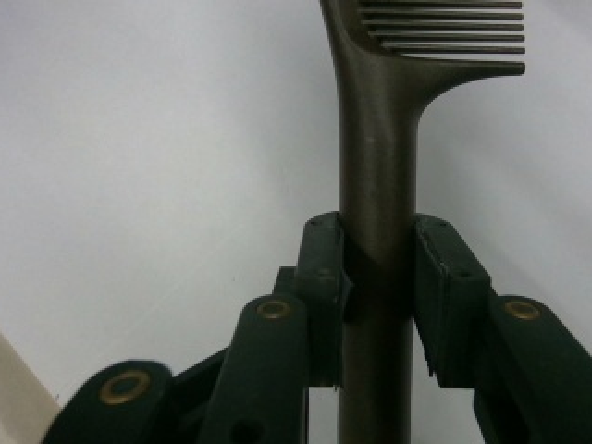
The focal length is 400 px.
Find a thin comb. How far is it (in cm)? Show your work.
Pixel: (463, 28)
Endpoints: (367, 27), (522, 27)
Apparent size = 522 - 367 = 155 px
True size: about 3.1 cm
Depth = focal length * true size / apparent size = 400 * 3.1 / 155 = 8.0 cm
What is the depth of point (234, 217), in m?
0.154
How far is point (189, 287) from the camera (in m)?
0.152
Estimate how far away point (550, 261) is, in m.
0.146
